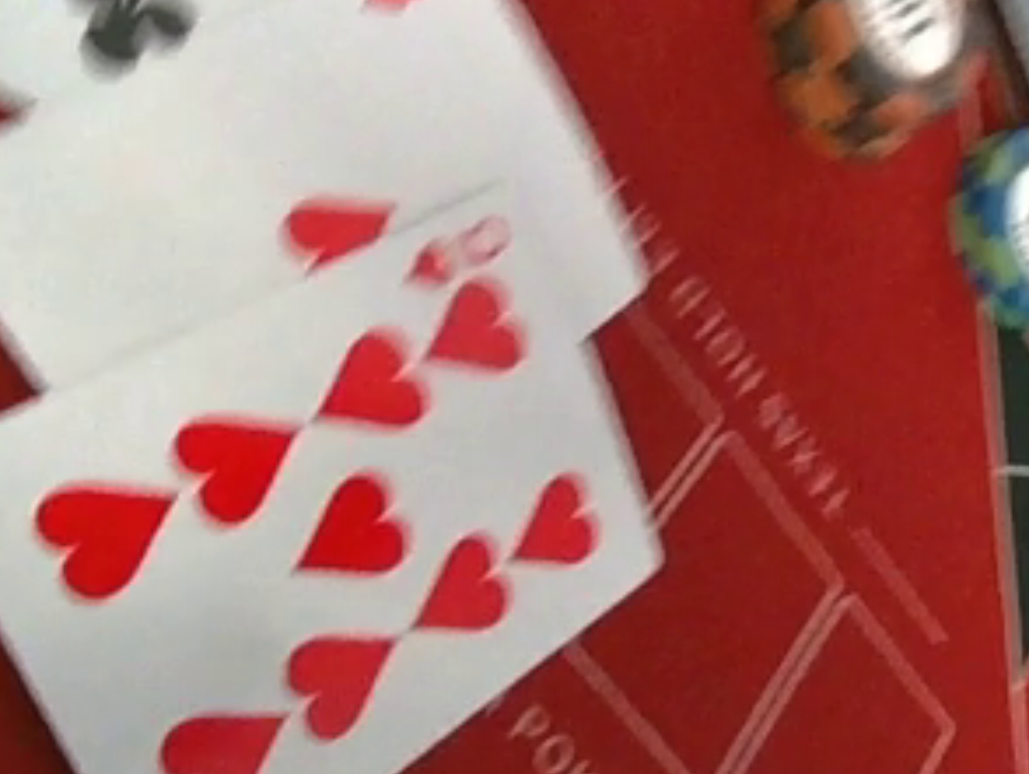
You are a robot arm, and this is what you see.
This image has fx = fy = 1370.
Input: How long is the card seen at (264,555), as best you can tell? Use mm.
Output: 86 mm.
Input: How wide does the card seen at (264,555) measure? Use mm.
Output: 60 mm.
